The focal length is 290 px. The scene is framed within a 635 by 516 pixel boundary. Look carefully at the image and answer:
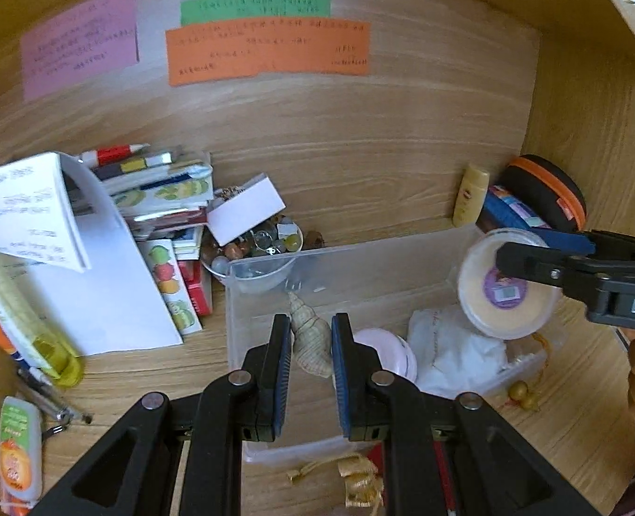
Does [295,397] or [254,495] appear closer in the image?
[254,495]

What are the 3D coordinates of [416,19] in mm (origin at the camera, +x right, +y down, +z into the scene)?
(114, -269, 230)

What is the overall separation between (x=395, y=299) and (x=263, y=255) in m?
0.147

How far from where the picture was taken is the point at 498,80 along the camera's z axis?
301 millimetres

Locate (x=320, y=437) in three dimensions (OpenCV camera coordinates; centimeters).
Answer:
(0.3, 13.9, 19.3)

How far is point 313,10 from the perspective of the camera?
0.205 m

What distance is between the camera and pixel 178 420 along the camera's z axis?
62 millimetres

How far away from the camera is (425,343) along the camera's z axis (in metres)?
0.218

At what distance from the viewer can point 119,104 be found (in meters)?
0.206

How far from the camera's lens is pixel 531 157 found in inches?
13.24

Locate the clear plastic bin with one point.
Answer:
[360,270]

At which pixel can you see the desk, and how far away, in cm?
[360,180], 35.1 cm

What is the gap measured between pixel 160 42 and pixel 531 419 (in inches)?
19.45

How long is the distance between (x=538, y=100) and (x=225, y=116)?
18.81 inches

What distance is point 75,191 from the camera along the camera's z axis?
127 mm

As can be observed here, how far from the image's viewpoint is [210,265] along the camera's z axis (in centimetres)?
26.0

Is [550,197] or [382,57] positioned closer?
[382,57]

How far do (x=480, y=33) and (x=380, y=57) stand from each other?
16.8cm
